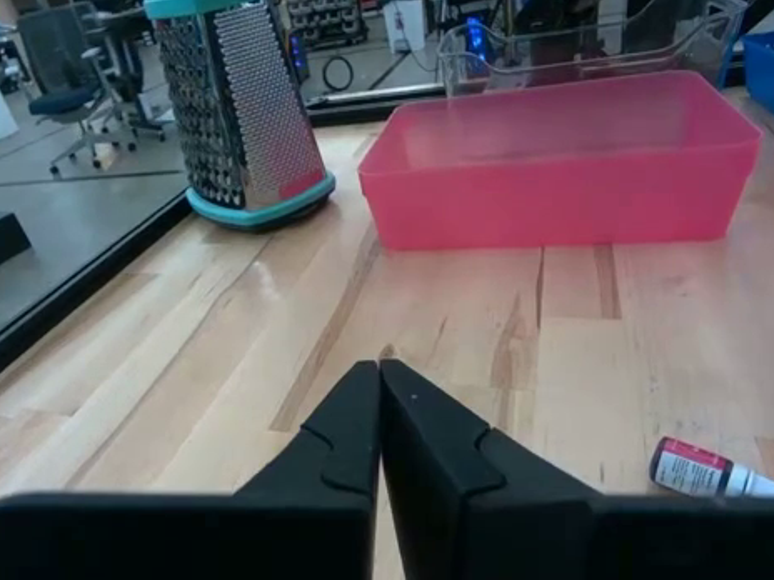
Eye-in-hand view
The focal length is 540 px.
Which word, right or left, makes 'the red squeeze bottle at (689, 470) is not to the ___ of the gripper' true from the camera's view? left
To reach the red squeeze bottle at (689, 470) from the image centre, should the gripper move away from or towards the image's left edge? away from
